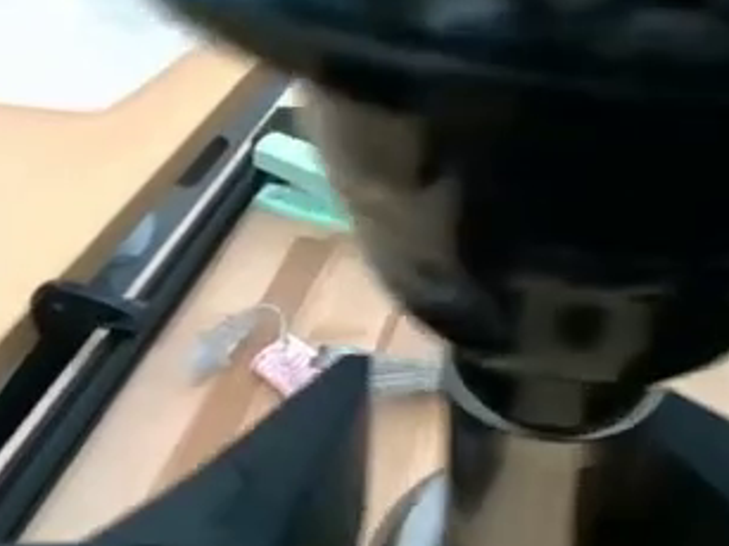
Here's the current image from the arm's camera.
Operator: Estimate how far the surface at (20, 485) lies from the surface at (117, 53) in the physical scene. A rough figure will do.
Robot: ~42 centimetres
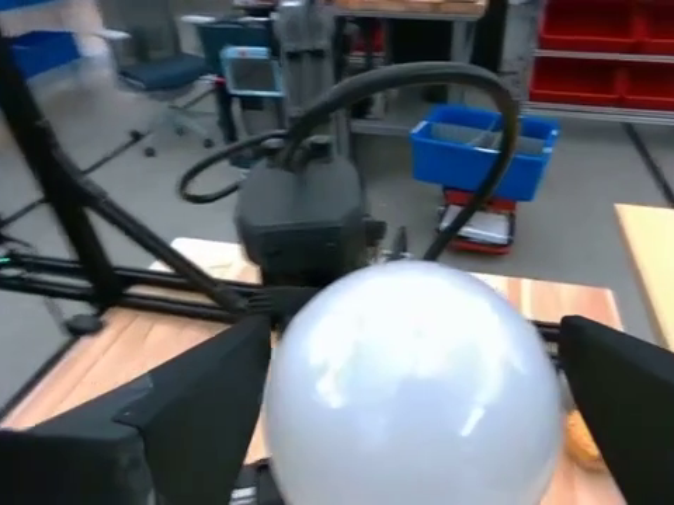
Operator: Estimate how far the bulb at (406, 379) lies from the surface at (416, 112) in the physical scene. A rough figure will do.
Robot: ~276 centimetres
